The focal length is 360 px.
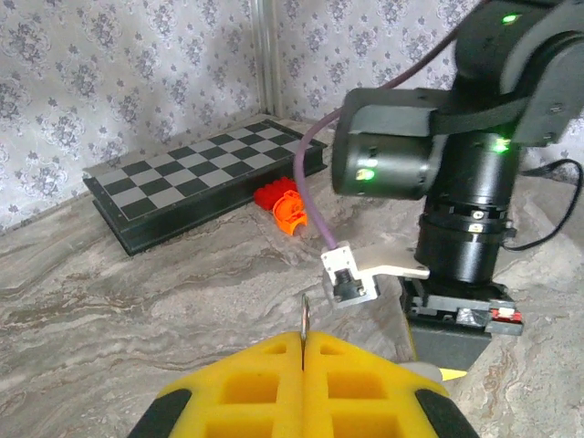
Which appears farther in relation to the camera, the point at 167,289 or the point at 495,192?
the point at 167,289

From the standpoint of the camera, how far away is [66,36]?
1.752ft

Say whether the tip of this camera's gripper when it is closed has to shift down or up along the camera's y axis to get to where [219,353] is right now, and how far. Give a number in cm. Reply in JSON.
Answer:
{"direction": "down", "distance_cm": 9.4}

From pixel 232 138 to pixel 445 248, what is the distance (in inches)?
19.75

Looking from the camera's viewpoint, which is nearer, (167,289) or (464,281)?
(464,281)

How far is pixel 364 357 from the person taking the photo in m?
0.07

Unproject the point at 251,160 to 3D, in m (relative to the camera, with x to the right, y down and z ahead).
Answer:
(-0.073, -0.097, 0.583)

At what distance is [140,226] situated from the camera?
0.46 m

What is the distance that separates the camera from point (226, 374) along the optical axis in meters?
0.07

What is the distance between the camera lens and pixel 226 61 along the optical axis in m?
0.80

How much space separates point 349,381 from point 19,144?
2.089ft

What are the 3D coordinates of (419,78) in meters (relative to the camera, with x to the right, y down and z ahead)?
(0.242, -0.279, 0.701)

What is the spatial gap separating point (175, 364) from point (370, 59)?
2.212 ft

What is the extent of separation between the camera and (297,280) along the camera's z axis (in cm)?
41.8

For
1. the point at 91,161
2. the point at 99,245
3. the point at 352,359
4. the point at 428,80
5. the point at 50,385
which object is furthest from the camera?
the point at 428,80

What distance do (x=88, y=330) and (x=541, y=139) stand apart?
42.7 centimetres

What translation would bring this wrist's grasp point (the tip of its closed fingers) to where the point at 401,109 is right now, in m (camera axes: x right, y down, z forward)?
(0.061, -0.100, 0.117)

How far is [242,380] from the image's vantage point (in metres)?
0.07

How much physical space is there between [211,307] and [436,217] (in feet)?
0.84

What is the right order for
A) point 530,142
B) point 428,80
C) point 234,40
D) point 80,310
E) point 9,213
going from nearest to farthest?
point 530,142, point 80,310, point 9,213, point 428,80, point 234,40

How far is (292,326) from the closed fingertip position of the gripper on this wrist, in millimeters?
284

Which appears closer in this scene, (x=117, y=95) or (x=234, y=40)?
(x=117, y=95)

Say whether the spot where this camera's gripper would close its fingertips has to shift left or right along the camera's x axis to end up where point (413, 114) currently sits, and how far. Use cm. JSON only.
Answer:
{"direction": "right", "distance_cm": 6.8}

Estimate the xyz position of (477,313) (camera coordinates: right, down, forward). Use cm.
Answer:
(11.8, 6.1, 23.2)

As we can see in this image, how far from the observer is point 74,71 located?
556mm

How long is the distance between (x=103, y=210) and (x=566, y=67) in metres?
0.52

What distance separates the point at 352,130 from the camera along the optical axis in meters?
0.22
